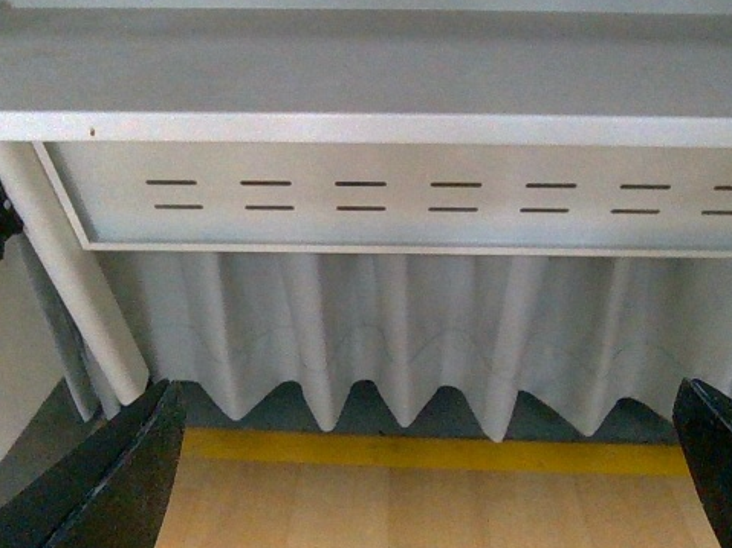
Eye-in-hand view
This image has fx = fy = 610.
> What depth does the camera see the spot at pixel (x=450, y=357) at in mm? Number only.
756
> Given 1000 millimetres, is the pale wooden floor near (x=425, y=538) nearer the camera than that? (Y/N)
Y
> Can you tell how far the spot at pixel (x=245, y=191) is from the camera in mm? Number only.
551
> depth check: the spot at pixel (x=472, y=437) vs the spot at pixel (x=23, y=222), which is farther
spot at pixel (x=472, y=437)
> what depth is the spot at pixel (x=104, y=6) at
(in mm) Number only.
513
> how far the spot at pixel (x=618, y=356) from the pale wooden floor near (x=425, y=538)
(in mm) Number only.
319
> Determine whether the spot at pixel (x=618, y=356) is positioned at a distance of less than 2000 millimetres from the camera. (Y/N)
Y
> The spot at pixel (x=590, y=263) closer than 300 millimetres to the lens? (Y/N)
N
